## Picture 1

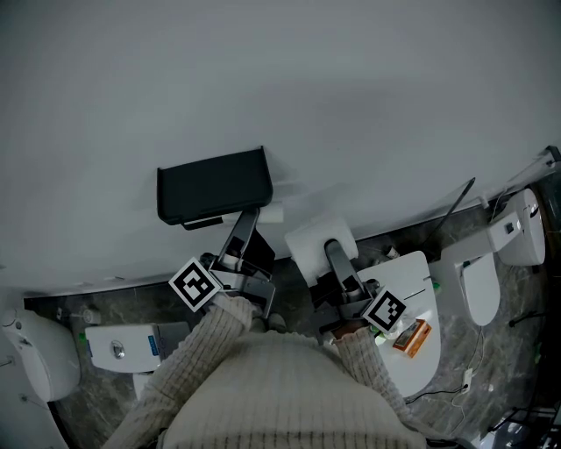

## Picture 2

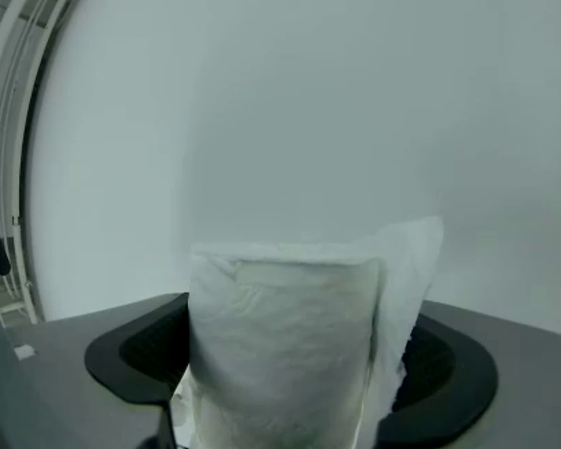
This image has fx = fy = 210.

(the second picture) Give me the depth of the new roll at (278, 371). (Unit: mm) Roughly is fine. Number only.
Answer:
81
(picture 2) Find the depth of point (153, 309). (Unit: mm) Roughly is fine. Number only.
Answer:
77
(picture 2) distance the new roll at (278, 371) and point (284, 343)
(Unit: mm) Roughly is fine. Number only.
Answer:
13
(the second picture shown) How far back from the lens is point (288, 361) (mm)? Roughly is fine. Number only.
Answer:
82
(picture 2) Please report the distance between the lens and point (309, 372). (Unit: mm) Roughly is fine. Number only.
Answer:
81
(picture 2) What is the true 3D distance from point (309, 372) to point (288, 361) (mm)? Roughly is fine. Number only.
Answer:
10
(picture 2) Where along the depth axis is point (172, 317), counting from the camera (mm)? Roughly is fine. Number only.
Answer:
80
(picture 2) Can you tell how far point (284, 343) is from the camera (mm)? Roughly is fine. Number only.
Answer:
82
